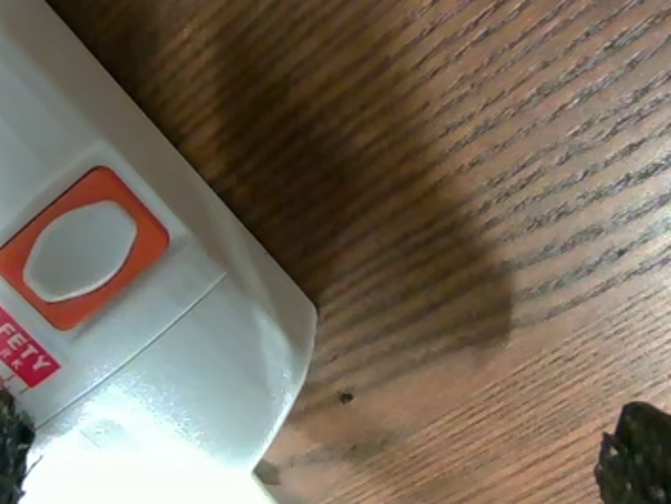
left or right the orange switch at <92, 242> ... left
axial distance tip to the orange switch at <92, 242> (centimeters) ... 1
